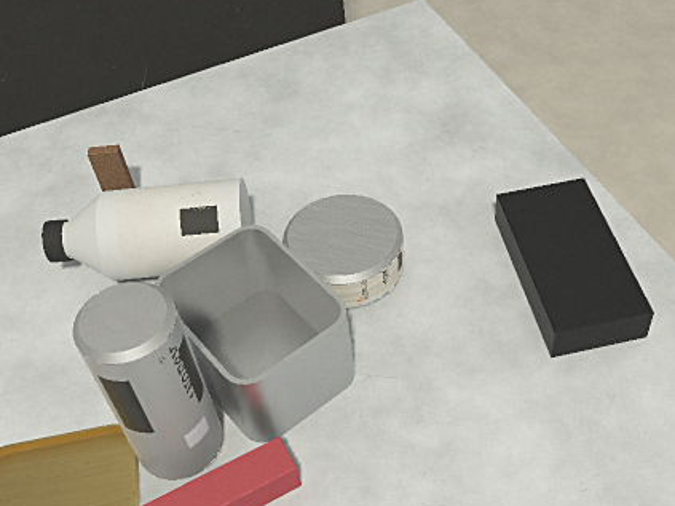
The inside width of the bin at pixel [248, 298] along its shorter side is 79 millimeters.
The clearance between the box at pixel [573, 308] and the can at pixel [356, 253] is 75 millimeters.
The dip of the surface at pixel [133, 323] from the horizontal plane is 0°.
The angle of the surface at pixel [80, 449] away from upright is 89°.
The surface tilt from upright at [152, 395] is 0°.
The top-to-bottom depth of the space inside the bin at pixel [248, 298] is 64 millimeters.
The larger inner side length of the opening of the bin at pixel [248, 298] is 101 millimeters.
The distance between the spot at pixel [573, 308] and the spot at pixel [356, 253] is 151 millimeters.
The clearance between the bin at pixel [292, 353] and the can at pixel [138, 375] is 7 millimeters.
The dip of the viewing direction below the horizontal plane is 48°.
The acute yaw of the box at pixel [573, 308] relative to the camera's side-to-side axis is 80°.
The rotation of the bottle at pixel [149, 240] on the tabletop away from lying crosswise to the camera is 3°.
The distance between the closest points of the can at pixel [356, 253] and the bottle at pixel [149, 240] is 25 millimeters.
